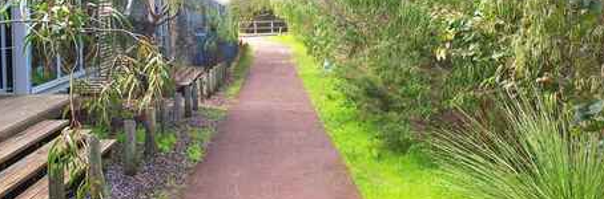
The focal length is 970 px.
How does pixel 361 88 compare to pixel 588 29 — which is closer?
pixel 588 29

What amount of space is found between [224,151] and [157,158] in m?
1.12

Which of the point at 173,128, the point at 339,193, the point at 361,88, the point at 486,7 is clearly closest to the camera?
the point at 486,7

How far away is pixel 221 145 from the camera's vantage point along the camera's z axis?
11.9 meters

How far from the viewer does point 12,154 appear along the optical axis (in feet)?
24.0

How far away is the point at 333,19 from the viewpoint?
12.0 meters

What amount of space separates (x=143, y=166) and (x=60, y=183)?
3865 millimetres

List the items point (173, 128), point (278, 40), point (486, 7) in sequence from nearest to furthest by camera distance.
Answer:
point (486, 7), point (173, 128), point (278, 40)

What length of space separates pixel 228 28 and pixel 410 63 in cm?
1278

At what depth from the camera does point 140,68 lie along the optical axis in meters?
5.53

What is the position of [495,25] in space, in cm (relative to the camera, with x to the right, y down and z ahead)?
(121, -46, 614)

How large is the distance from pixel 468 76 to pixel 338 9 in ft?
10.1

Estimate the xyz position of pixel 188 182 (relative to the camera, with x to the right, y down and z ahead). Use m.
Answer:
(-1.08, 0.79, 9.17)

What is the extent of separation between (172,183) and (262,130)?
4.43 m

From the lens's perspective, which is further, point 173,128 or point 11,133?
point 173,128

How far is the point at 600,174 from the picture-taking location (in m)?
5.06

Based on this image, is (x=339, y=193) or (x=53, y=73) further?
(x=53, y=73)

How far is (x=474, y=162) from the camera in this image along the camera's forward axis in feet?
19.2

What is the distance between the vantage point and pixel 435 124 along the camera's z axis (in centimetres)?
1008

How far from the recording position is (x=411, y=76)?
9989mm

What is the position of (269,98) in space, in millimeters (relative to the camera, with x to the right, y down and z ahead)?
(-623, -13, 18514)

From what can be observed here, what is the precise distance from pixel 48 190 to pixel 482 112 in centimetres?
444

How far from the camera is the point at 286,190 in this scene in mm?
8708
